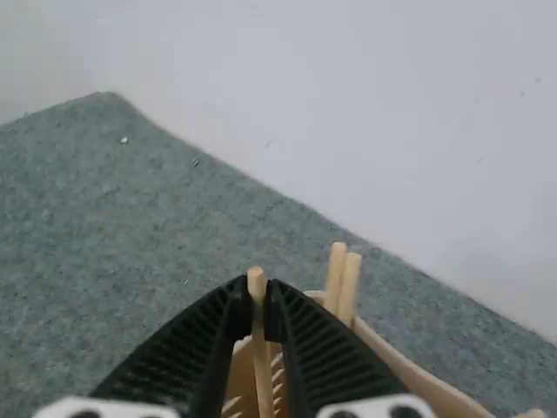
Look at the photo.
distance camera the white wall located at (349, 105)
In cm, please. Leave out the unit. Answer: 36.2
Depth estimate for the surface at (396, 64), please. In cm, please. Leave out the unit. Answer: 31.8
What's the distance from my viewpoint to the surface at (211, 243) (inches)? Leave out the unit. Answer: 14.3
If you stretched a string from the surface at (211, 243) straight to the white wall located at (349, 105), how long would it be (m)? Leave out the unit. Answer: 0.180
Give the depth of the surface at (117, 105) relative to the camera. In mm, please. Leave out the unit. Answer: 519
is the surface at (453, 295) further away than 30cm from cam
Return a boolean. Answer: true
